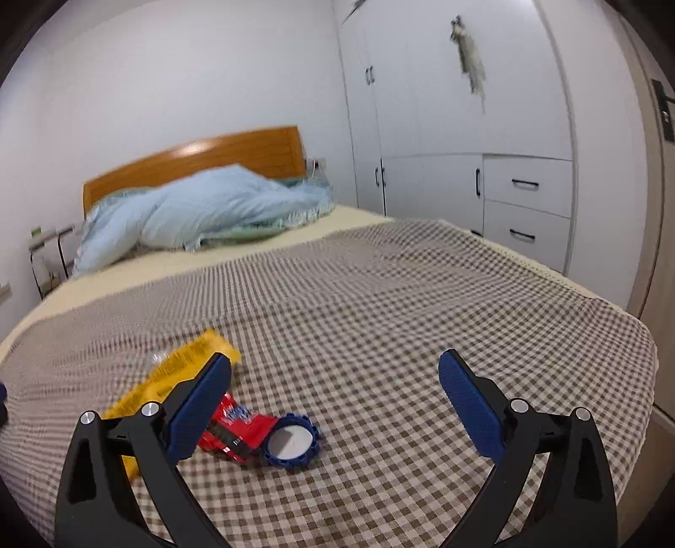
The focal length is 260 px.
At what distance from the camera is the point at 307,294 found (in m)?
0.452

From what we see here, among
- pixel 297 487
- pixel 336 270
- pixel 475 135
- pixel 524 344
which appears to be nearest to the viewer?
pixel 297 487

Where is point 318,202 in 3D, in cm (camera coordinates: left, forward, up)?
(7.9, 116.5, 35.5)

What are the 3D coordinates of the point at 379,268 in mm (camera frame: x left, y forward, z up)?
(-88, 520, 22)

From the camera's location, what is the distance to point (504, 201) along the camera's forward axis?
862 millimetres

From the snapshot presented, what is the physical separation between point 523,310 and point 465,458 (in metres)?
0.256

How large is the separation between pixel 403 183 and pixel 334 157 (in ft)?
2.397

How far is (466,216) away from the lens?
1.089 m

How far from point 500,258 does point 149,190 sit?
5.986ft

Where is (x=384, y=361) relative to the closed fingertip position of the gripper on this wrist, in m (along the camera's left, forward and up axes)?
(-0.055, 0.154, -0.057)

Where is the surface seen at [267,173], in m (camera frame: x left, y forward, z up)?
(0.486, 1.694, 0.752)

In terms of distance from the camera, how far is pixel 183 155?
1.441 meters

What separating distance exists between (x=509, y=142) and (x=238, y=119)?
1736 mm

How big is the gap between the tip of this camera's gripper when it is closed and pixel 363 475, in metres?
0.123

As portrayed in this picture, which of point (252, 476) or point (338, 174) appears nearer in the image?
point (252, 476)

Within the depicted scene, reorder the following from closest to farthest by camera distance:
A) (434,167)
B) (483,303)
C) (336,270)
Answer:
(483,303) → (336,270) → (434,167)

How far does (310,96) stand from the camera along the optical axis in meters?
1.672

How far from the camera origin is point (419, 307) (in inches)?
14.74

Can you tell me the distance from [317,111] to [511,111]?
4.967 feet

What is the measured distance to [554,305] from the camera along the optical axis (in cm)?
29.9

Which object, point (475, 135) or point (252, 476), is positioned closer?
point (252, 476)

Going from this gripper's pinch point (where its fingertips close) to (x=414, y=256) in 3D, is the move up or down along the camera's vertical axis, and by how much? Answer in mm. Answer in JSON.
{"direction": "up", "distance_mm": 86}

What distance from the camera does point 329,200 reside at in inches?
51.13

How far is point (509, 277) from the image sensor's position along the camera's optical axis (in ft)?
1.332

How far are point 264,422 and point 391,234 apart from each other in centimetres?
53.8

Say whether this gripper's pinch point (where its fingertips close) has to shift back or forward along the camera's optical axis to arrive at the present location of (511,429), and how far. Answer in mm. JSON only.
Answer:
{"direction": "back", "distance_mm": 73}

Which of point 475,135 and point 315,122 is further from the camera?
point 315,122
